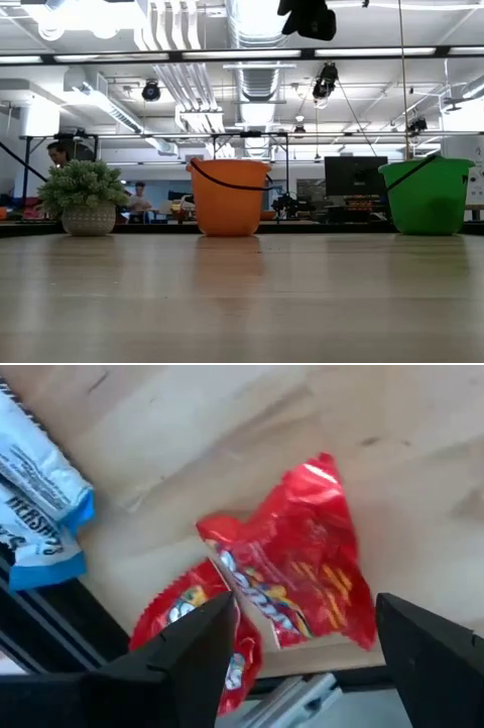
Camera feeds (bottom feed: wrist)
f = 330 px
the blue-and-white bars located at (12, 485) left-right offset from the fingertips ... 4.6 inches to the left.
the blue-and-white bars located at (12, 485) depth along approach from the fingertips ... 1.4 inches.
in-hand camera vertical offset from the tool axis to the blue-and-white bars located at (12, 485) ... 1.4 inches up.
